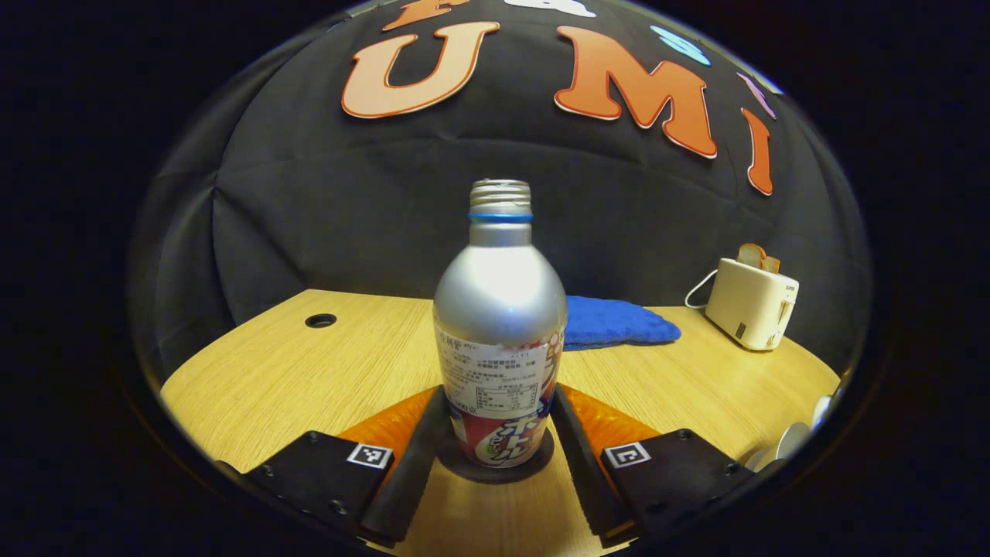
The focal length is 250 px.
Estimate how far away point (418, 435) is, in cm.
8.3
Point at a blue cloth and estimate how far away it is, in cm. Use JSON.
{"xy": [606, 322], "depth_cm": 28.3}
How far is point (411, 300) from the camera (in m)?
0.377
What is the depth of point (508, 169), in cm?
28.6
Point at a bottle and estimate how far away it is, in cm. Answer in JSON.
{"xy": [500, 300], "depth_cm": 8.2}
